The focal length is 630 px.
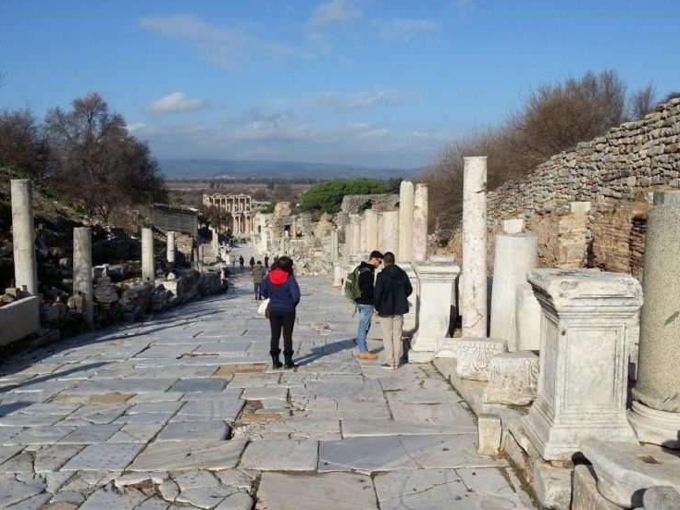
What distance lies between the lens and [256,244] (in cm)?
6860

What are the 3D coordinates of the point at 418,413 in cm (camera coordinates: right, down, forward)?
(75, 152, 606)

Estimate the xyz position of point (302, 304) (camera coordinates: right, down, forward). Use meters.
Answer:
(-1.03, 1.40, 17.69)

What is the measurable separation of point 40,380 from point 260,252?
5188 cm

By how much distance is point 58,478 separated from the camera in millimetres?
4613

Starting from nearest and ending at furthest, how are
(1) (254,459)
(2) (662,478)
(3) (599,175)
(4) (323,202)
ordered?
1. (2) (662,478)
2. (1) (254,459)
3. (3) (599,175)
4. (4) (323,202)

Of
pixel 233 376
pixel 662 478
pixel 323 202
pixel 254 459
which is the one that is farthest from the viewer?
pixel 323 202

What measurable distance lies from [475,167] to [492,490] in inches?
190

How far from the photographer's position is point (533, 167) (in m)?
24.6

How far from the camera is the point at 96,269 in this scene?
20.8 metres

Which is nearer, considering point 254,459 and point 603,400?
point 603,400

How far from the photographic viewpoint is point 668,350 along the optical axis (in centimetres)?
404

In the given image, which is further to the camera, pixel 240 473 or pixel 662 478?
pixel 240 473

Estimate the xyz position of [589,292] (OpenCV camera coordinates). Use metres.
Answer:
(1.59, 0.24, 4.03)

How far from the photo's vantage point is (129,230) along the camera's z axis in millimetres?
44081

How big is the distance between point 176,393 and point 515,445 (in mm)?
3898

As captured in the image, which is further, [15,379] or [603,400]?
[15,379]

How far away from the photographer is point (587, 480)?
3638 mm

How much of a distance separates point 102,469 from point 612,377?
3.72m

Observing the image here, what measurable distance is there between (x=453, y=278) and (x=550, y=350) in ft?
13.8

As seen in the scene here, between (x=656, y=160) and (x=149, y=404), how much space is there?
10.6 meters

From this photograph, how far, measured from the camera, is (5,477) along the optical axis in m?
4.67

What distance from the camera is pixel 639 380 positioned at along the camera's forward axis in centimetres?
425
